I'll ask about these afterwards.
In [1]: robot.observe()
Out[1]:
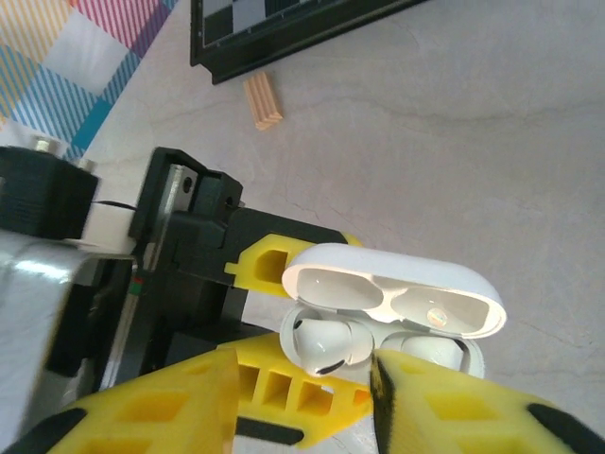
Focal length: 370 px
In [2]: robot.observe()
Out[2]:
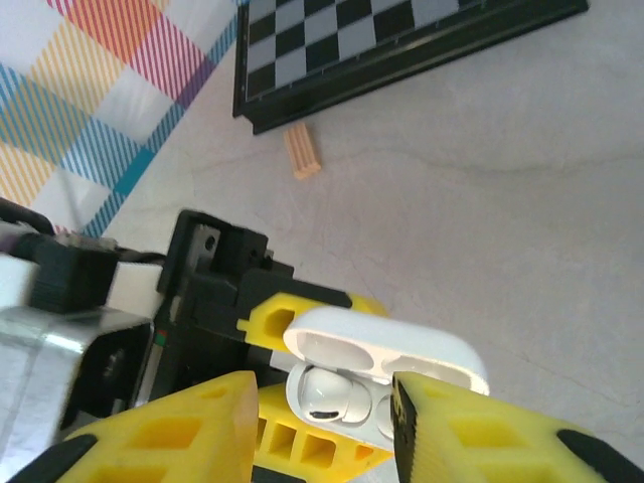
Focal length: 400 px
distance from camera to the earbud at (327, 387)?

About 12.2cm

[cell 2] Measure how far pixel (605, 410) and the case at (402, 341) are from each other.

About 23.7cm

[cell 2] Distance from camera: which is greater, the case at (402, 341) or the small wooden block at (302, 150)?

The small wooden block

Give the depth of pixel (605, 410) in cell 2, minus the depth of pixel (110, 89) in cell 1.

-32.1cm

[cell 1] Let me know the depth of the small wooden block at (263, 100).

About 39.4cm

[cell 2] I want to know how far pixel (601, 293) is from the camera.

About 27.7cm

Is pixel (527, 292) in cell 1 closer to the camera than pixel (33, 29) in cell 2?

Yes

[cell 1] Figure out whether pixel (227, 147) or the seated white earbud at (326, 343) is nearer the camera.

The seated white earbud at (326, 343)

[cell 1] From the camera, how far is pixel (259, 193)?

About 38.9cm

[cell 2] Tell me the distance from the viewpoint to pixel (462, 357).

About 10.5cm

